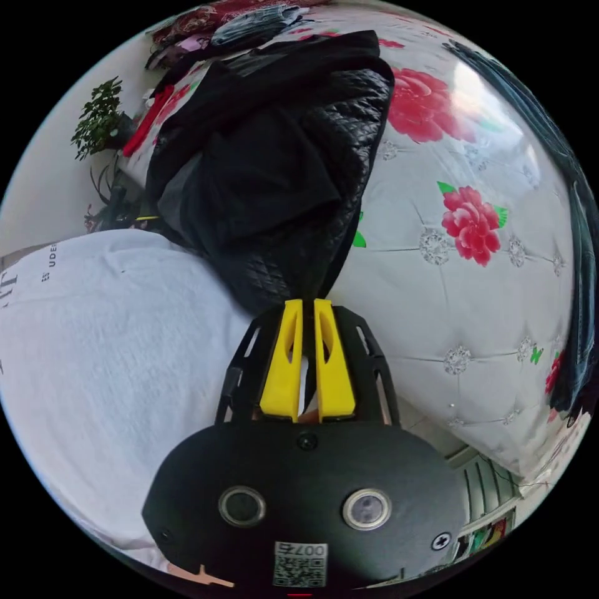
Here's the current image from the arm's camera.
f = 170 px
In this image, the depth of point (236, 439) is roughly 0.044m.
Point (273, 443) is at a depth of 0.044m.
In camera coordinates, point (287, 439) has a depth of 0.045m.
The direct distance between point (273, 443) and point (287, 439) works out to 0.005m.
